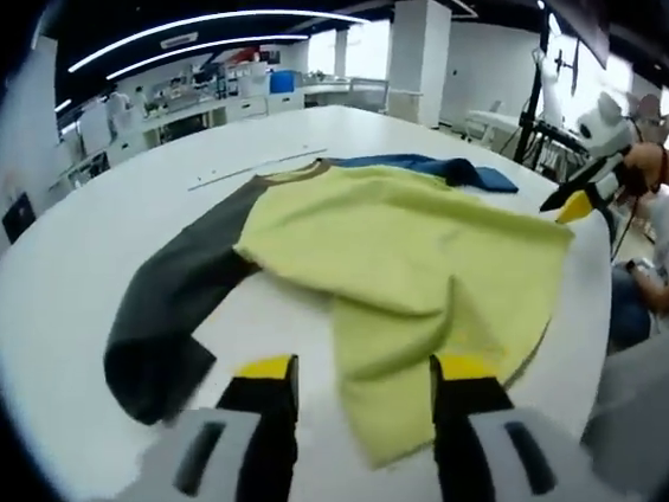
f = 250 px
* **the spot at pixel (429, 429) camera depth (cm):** 11.6
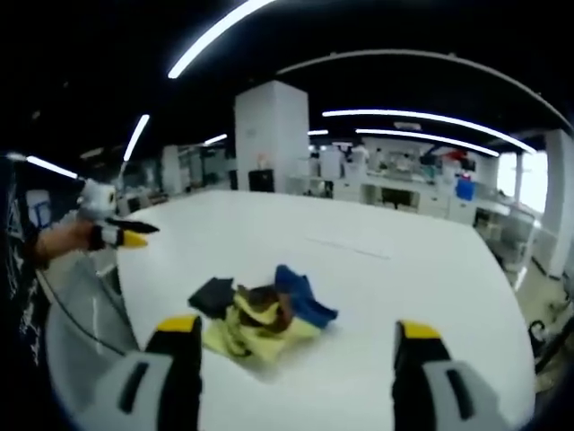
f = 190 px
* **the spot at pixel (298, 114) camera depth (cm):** 294.6
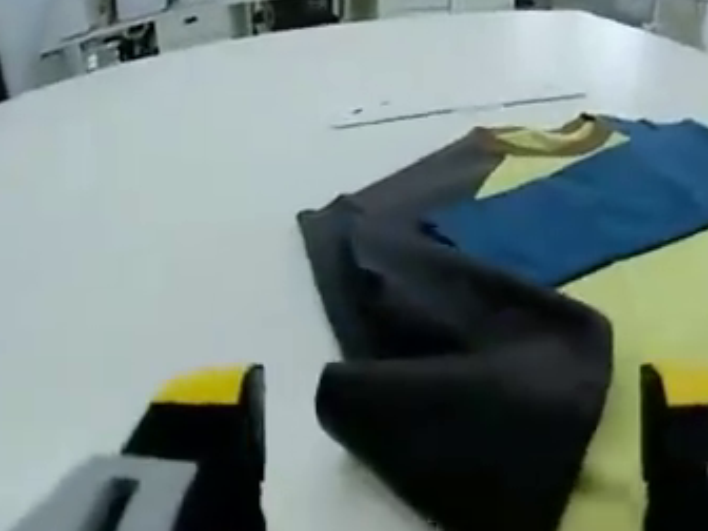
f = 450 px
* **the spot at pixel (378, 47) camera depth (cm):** 68.4
